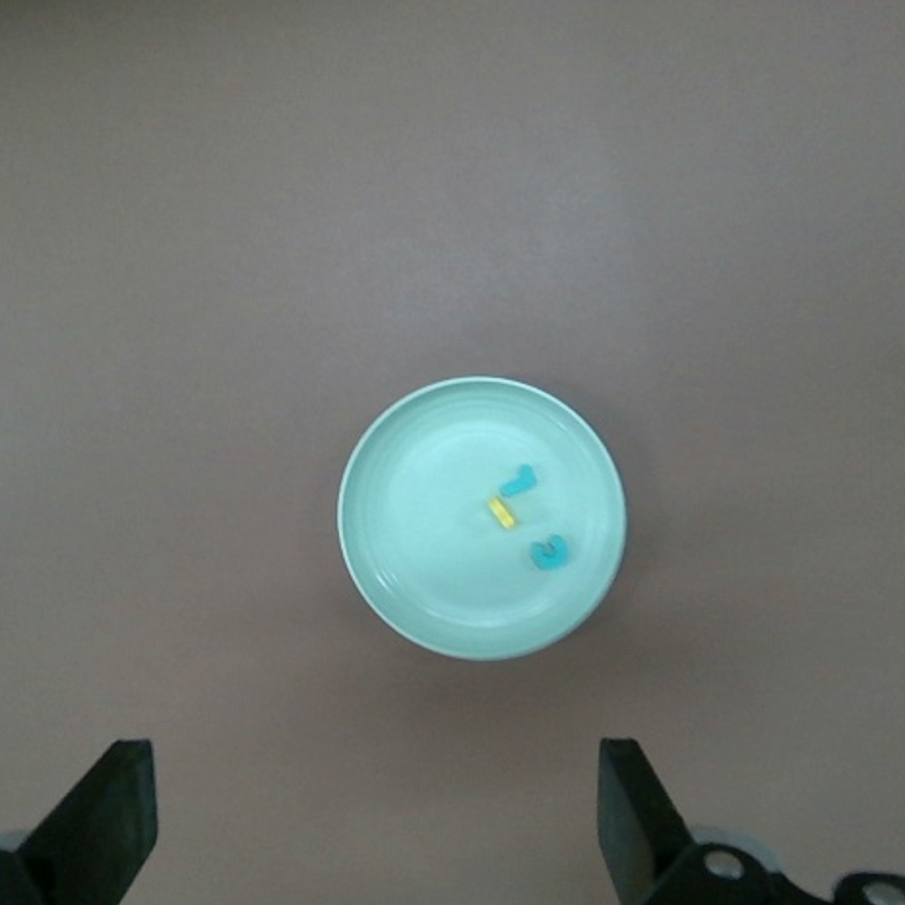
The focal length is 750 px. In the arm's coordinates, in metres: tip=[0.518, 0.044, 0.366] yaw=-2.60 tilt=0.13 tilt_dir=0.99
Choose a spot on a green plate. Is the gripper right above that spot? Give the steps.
Green plate: pixel (415, 564)
Where the gripper would land: (475, 482)
Offset right in the picture ≈ -0.043 m
Offset up in the picture ≈ -0.060 m
Picture right, in the arm's axes = (cos(yaw), sin(yaw)) = (cos(-2.60), sin(-2.60)) = (-0.857, -0.516)
Picture up, in the arm's axes = (-sin(yaw), cos(yaw)) = (0.516, -0.857)
Move = offset right × picture right + offset up × picture up = -0.043 × (-0.857, -0.516) + (-0.060) × (0.516, -0.857) = (0.006, 0.074) m
New position = tip + move = (0.518, 0.044) + (0.006, 0.074) = (0.524, 0.118) m
Distance to move = √(0.006² + 0.074²) = 0.074 m
Lined up (within 0.02 m)? 0.074 ≥ 0.02, so no
